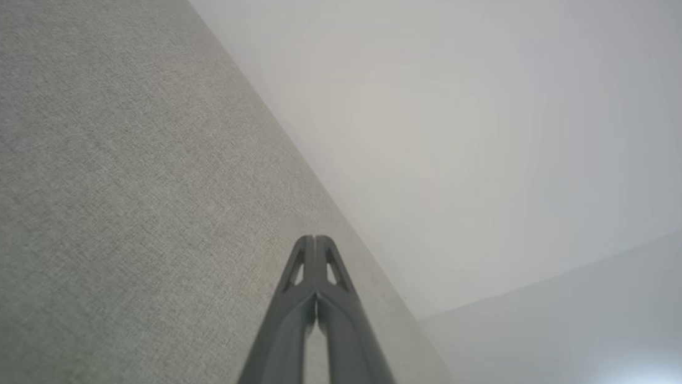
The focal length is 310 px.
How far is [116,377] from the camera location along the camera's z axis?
0.434 ft

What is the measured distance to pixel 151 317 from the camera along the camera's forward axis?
6.10 inches

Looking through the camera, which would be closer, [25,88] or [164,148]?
[25,88]

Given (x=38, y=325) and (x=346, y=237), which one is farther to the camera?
(x=346, y=237)

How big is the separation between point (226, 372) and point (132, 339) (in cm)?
6.0

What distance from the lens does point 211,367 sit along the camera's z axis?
0.558ft

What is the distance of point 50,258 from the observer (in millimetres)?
129

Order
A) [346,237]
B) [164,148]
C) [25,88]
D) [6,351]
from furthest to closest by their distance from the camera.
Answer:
[346,237] → [164,148] → [25,88] → [6,351]

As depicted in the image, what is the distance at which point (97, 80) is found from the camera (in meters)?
0.189

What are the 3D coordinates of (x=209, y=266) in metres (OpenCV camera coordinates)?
(-0.088, 0.050, 0.197)

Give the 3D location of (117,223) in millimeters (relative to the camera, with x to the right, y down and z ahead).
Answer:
(-125, 18, 160)

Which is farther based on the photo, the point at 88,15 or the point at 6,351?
the point at 88,15

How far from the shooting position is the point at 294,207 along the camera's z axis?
12.40 inches

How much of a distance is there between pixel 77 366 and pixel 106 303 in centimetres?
2.9

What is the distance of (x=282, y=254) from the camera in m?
0.262

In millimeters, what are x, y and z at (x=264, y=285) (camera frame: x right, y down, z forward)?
(-59, 72, 229)

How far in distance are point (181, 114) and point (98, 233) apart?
124 mm

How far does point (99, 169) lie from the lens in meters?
0.164

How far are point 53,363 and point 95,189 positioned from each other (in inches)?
3.44

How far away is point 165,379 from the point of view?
0.487ft

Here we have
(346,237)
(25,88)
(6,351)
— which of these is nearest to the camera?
(6,351)

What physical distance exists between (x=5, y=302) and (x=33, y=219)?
0.038 m

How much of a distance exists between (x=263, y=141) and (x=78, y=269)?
21.9 centimetres
